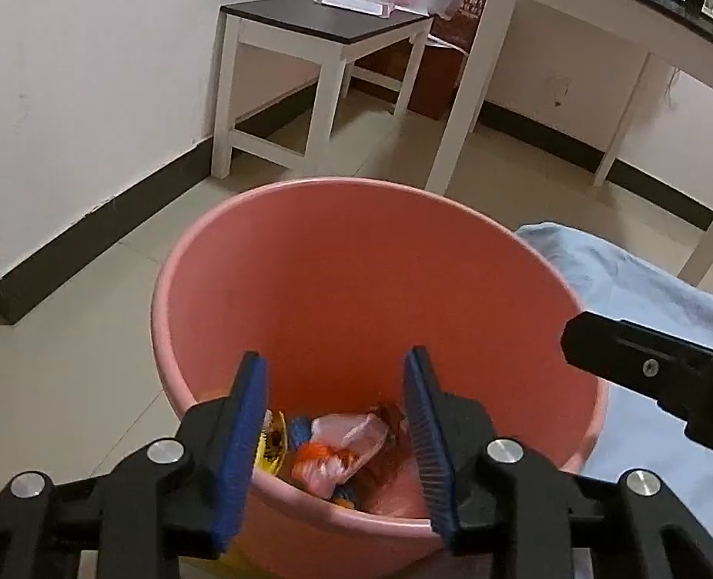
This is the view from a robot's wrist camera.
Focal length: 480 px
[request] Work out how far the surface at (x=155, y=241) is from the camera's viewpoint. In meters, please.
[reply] 0.943
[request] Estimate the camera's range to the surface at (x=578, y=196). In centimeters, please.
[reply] 164.1
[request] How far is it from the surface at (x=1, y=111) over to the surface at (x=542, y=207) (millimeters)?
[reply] 1506
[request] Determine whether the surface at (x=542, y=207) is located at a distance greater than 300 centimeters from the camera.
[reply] no
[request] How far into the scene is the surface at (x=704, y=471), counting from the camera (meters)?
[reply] 0.222
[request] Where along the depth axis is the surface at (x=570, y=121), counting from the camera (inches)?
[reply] 70.1
